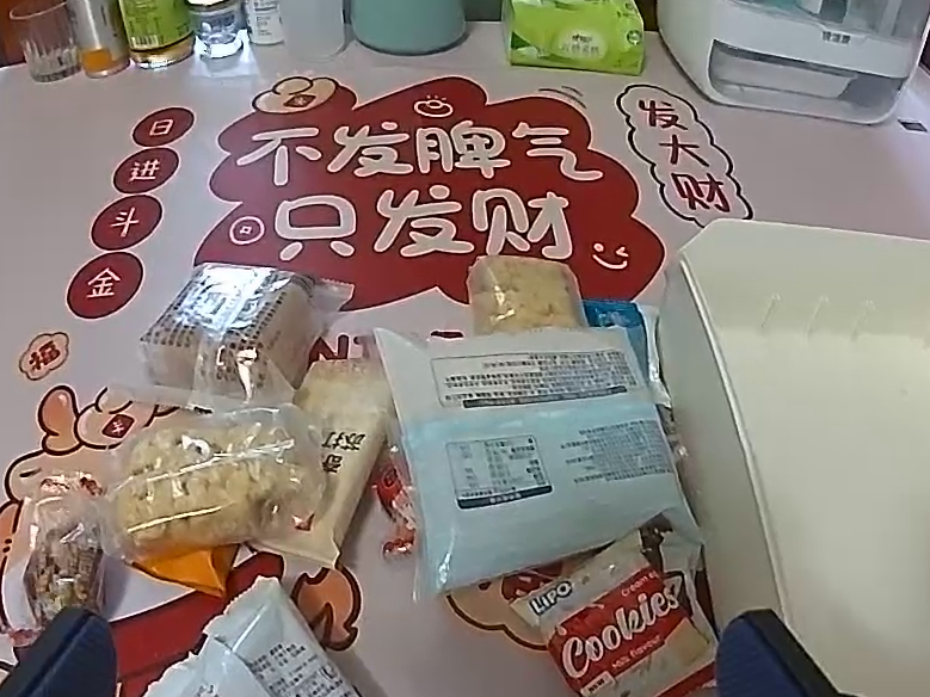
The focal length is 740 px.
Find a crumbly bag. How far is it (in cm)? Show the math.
Location: (204, 482)
Edge pixels: (108, 498), (319, 457)
Apparent span = sqrt((319 - 108)**2 + (498 - 457)**2) = 215 px
Actual span ~ 10.1 cm
Depth = focal length * actual span / apparent span = 740 * 10.1 / 215 = 34.8 cm
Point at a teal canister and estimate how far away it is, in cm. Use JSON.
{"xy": [410, 7], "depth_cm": 61.7}
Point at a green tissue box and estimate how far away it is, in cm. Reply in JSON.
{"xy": [562, 29], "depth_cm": 60.7}
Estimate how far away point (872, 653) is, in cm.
31.1
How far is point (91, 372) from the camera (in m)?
0.426
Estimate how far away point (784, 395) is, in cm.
40.7
